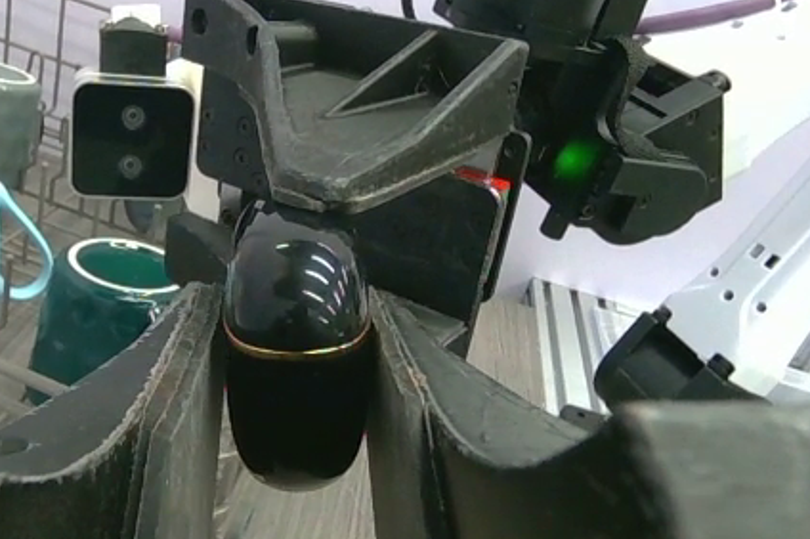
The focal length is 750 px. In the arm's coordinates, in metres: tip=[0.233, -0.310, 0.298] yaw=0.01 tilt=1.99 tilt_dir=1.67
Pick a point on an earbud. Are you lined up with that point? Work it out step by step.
Earbud: at (297, 314)
Spot straight below the gripper: (292, 304)
Gap right in the picture ≈ -0.002 m
Gap up in the picture ≈ -0.032 m
Picture right, in the arm's axes = (cos(yaw), sin(yaw)) = (cos(0.01), sin(0.01)) = (1.000, 0.010)
Picture up, in the arm's axes = (-sin(yaw), cos(yaw)) = (-0.010, 1.000)
Move = gap right * picture right + gap up * picture up = -0.002 * (1.000, 0.010) + (-0.032) * (-0.010, 1.000) = (-0.002, -0.032) m
Target = tip + move = (0.233, -0.310) + (-0.002, -0.032) = (0.231, -0.342) m
Length of the move = sqrt((-0.002)^2 + (-0.032)^2) = 0.032 m
Lined up (within 0.02 m)? 0.032 >= 0.02, so no
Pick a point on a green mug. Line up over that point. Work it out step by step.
Green mug: at (109, 285)
Spot straight below the gripper: (292, 304)
Gap right in the picture ≈ -0.072 m
Gap up in the picture ≈ 0.214 m
Picture right, in the arm's axes = (cos(yaw), sin(yaw)) = (cos(0.01), sin(0.01)) = (1.000, 0.010)
Picture up, in the arm's axes = (-sin(yaw), cos(yaw)) = (-0.010, 1.000)
Move = gap right * picture right + gap up * picture up = -0.072 * (1.000, 0.010) + 0.214 * (-0.010, 1.000) = (-0.074, 0.213) m
Target = tip + move = (0.233, -0.310) + (-0.074, 0.213) = (0.159, -0.097) m
Length of the move = sqrt((-0.074)^2 + 0.213^2) = 0.225 m
Lined up to begin with (within 0.02 m)? 0.225 >= 0.02, so no
